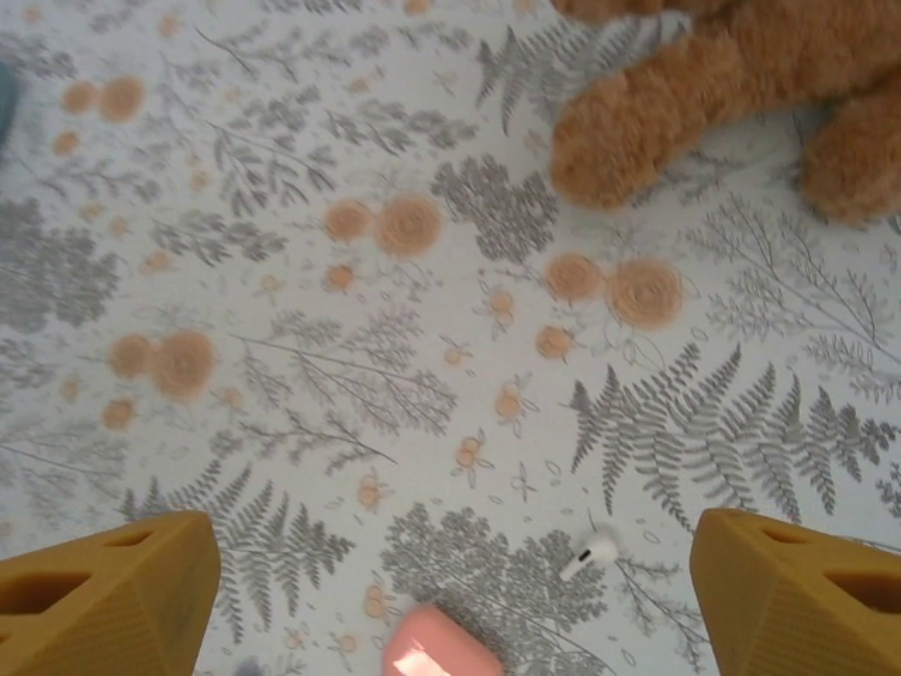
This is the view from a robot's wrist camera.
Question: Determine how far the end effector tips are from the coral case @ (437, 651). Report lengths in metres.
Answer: Approximately 0.220 meters.

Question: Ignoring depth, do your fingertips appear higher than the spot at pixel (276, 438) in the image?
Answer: No.

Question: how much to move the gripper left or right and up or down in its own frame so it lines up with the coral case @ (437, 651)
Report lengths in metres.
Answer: 0.008 meters to the left, 0.191 meters down.

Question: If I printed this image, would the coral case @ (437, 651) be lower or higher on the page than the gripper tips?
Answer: Lower.

